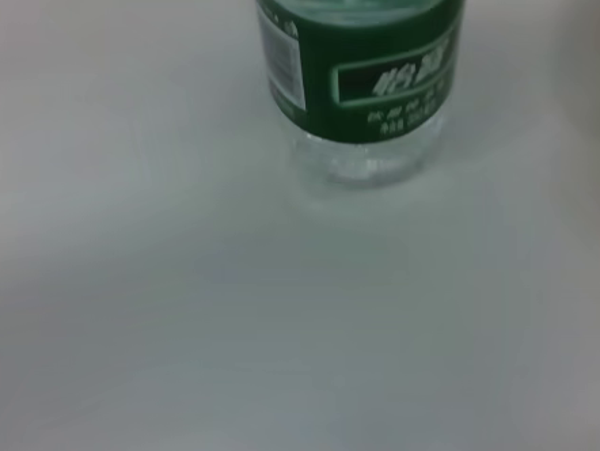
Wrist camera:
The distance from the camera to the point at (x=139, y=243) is 27.2 centimetres.
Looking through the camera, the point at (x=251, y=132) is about 29.0 centimetres away.
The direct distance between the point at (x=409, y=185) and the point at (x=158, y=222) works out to 8.5 centimetres.
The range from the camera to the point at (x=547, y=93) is 28.9 centimetres.
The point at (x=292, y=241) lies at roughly 26.9 centimetres from the camera.
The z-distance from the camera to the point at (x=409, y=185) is 27.6 centimetres.
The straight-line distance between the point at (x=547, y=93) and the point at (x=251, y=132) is 10.4 centimetres.
